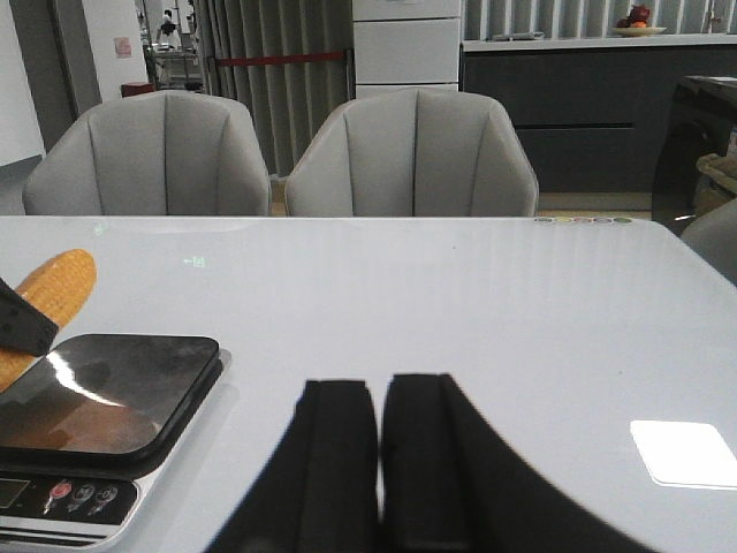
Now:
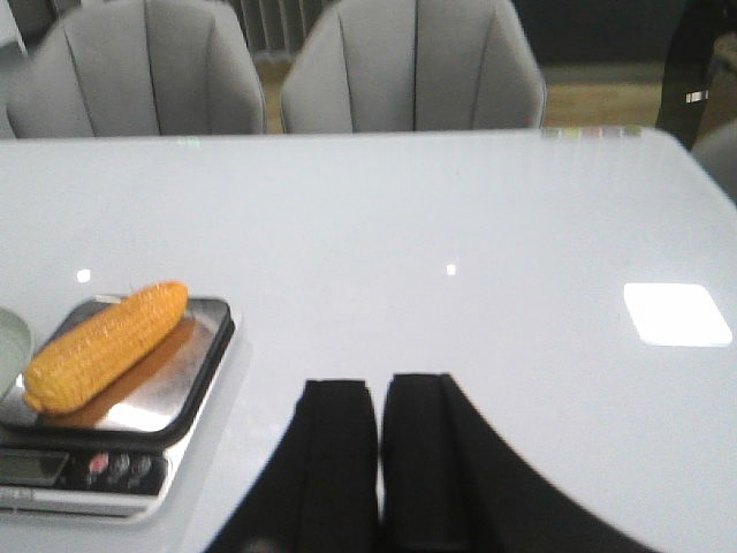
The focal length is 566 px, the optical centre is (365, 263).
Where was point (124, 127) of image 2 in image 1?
[133, 211]
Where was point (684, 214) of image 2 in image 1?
[680, 287]
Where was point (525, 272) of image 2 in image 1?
[523, 332]
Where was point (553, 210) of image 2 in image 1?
[549, 280]
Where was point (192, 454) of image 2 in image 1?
[163, 491]
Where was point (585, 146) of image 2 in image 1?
[578, 230]
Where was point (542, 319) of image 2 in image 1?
[541, 374]
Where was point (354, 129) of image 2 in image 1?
[354, 215]
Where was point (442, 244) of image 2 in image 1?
[438, 306]
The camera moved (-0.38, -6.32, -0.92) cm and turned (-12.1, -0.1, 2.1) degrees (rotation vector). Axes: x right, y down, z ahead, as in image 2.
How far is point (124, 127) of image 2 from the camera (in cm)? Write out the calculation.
Match in image 1: (133, 211)
Lens distortion: small
Without the rotation = (133, 211) rotated by (12.1, 0.1, -2.1) degrees = (120, 95)
Parallax in y = 95 - 127 = -32 px
Pixels from centre = 95 - 263 = -168 px
Depth = (focal length · move down - pixels from centre · move ahead) / parallax = (566 · (-6.32) - (-168) · (-0.92)) / (-32) = (-3577.12 - 154.56) / (-32) = -3731.68 / (-32) = 116.6 cm
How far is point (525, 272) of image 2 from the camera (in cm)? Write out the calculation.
Match in image 1: (523, 332)
Lens distortion: small
Without the rotation = (523, 332) rotated by (12.1, 0.1, -2.1) degrees = (524, 206)
Parallax in y = 206 - 272 = -66 px
Pixels from centre = 206 - 263 = -57 px
Depth = (focal length · move down - pixels from centre · move ahead) / parallax = (566 · (-6.32) - (-57) · (-0.92)) / (-66) = (-3577.12 - 52.44) / (-66) = -3629.56 / (-66) = 55.0 cm
